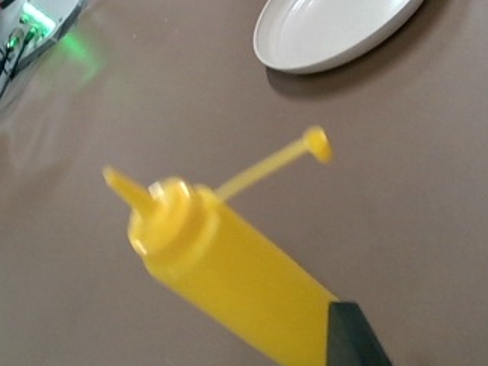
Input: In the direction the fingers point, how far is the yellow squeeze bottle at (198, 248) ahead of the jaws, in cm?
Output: 8.0 centimeters
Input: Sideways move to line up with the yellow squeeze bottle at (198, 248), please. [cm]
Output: 1.1 centimeters to the right
